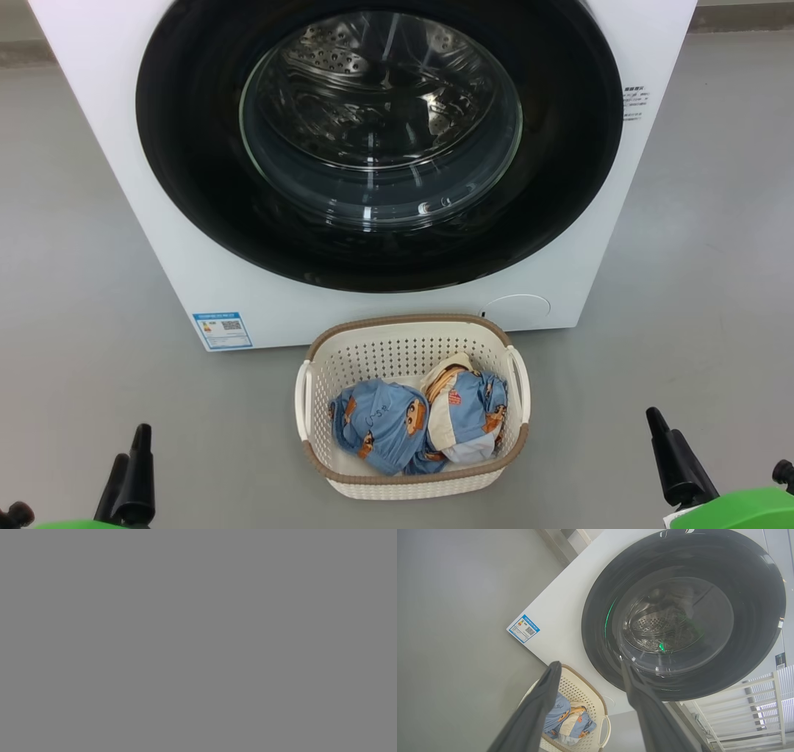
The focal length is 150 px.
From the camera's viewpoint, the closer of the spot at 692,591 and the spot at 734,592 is the spot at 734,592.
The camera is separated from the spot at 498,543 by 710 millimeters.
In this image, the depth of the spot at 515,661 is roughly 525 millimeters.
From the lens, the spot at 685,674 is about 472 millimeters away.
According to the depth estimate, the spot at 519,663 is 534 millimeters from the camera.
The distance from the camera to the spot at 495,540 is 701 millimeters.
